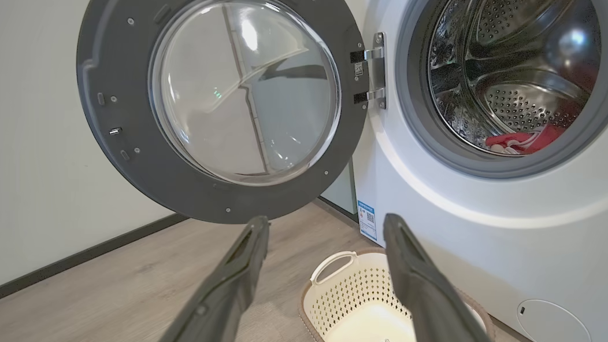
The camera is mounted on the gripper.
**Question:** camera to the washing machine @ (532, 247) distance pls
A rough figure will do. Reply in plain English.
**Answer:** It's 40 cm away.

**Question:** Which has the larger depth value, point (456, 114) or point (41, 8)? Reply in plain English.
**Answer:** Point (41, 8).

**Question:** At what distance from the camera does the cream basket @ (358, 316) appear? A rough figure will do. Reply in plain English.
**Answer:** Roughly 60 cm from the viewpoint.

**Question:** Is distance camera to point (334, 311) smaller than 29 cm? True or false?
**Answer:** False

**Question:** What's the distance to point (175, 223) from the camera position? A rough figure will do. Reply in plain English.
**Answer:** Looks like 113 cm.

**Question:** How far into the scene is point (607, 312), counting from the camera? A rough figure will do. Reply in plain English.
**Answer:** Somewhere near 34 cm.

